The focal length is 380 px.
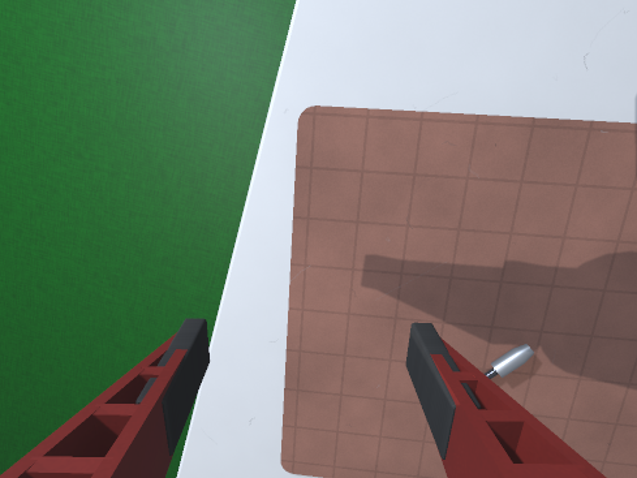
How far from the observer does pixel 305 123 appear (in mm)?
192

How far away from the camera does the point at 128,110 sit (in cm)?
109.4

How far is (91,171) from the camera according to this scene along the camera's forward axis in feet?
3.731

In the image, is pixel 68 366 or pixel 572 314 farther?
pixel 68 366

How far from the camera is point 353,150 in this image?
0.194 m

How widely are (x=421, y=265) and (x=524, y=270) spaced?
0.053 meters

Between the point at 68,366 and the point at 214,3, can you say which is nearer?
the point at 214,3

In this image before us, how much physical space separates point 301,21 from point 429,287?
5.83 inches

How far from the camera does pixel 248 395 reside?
0.229 m

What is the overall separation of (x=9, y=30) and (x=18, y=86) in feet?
0.477

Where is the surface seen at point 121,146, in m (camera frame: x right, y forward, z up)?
(-0.582, 1.116, 0.272)

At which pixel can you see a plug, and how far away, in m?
[509, 361], 0.203 m

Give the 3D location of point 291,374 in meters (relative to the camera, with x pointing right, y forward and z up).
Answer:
(-0.016, 0.222, -0.081)

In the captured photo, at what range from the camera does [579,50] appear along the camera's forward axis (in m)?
0.180

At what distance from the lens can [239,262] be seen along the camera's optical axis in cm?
21.2

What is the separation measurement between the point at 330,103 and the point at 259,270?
96mm

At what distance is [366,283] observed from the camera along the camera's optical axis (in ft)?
0.680
